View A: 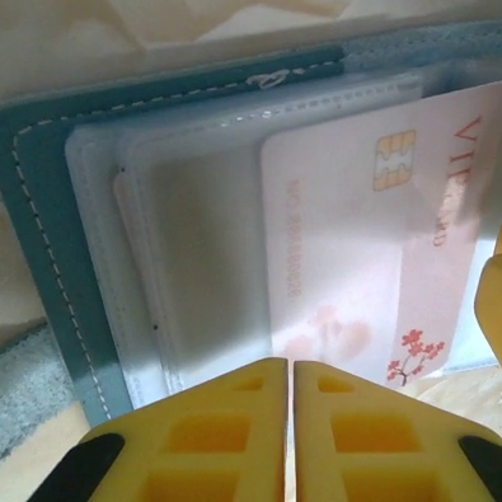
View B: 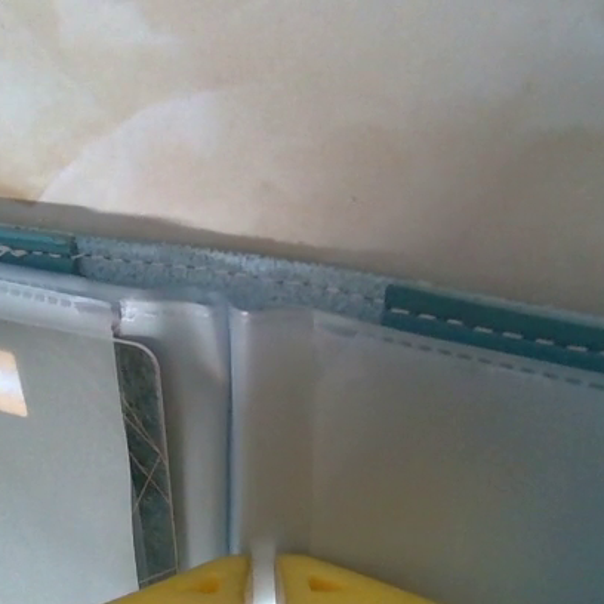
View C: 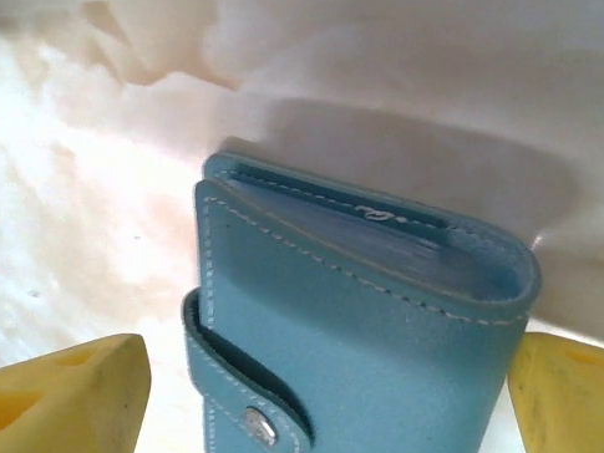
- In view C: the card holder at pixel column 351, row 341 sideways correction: Right: 0.4 cm
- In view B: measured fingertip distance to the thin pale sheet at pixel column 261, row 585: 0.3 cm
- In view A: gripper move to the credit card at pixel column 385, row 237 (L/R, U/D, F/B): Right: 2.0 cm; up: 1.9 cm; forward: 2.2 cm
